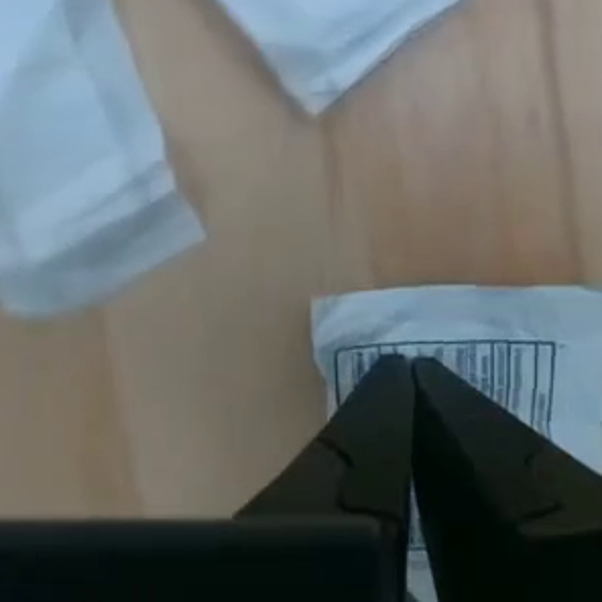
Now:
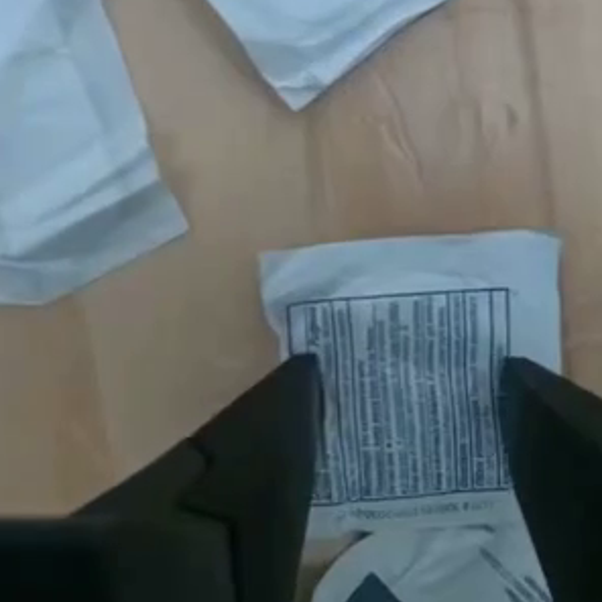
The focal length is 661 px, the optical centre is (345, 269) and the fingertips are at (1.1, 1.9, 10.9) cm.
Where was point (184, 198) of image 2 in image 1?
[201, 207]
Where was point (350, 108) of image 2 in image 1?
[369, 111]
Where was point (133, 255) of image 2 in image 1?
[151, 264]
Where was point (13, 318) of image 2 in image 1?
[31, 326]
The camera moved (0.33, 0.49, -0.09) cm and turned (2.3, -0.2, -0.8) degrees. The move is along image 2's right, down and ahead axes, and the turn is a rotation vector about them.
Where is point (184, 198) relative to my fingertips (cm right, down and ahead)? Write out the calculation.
Same point in image 1: (201, 207)
Lens distortion: small
Corrected for the turn = (201, 207) rotated by (-2.3, 0.2, 0.8) degrees = (205, 232)
Disparity in y = 232 - 198 = 34 px
Pixels from centre = 232 - 269 = -37 px
Depth = (focal length × move down - pixels from centre × move ahead) / disparity = (661 × 0.49 - (-37) × (-0.09)) / 34 = (323.89 - 3.33) / 34 = 320.56 / 34 = 9.4 cm
Right of the camera = (x - centre x) × depth / focal length = (184 - 345) × 9.4 / 661 = -2.3 cm
Down from the camera = (y - centre y) × depth / focal length = (198 - 269) × 9.4 / 661 = -1.0 cm
Offset = (right, down, depth) - fingertips = (-2.3, -1.0, 9.4) - (1.1, 1.9, 10.9) = (-3.4, -2.9, -1.5) cm
Between the fingers? no
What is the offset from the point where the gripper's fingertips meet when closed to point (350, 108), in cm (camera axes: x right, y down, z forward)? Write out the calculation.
Same point in image 1: (369, 111)
Lens distortion: small
Corrected for the turn = (369, 111) rotated by (-2.3, 0.2, 0.8) degrees = (373, 139)
Disparity in y = 139 - 108 = 31 px
Pixels from centre = 139 - 269 = -130 px
Depth = (focal length × move down - pixels from centre × move ahead) / disparity = (661 × 0.49 - (-130) × (-0.09)) / 31 = (323.89 - 11.7) / 31 = 312.19 / 31 = 10.1 cm
Right of the camera = (x - centre x) × depth / focal length = (350 - 345) × 10.1 / 661 = 0.1 cm
Down from the camera = (y - centre y) × depth / focal length = (108 - 269) × 10.1 / 661 = -2.5 cm
Offset = (right, down, depth) - fingertips = (0.1, -2.5, 10.1) - (1.1, 1.9, 10.9) = (-1.0, -4.4, -0.8) cm
Between the fingers? no
